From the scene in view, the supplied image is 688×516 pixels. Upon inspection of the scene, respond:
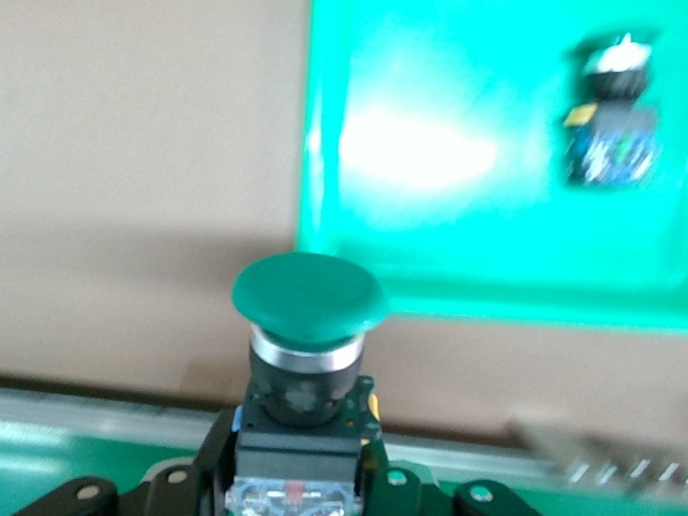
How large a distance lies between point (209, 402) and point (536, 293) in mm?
207

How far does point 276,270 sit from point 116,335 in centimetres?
20.0

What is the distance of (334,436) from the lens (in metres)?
0.12

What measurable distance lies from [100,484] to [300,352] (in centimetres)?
5.8

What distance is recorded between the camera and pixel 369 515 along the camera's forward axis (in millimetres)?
101

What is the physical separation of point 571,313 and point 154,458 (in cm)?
23.3

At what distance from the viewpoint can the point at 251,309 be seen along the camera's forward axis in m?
0.12

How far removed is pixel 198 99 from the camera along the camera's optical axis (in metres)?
0.27

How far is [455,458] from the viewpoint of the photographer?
0.804ft

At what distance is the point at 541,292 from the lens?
282mm

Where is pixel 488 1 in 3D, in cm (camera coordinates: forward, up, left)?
(27.0, 14.3, -8.0)

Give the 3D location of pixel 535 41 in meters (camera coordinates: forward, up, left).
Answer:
(0.273, 0.122, -0.108)

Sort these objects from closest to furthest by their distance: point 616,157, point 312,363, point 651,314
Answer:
point 312,363 < point 616,157 < point 651,314

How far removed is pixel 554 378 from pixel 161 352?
242 mm

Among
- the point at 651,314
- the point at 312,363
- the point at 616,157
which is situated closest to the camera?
the point at 312,363

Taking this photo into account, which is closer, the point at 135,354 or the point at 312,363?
the point at 312,363

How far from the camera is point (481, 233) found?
28.4 centimetres

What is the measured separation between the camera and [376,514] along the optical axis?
4.01 inches

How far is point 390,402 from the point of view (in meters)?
0.29

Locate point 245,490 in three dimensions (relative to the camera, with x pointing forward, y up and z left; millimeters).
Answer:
(125, -62, 26)

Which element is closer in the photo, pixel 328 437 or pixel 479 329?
pixel 328 437

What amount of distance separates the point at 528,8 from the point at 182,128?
207 millimetres

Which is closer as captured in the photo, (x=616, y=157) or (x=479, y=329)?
(x=616, y=157)
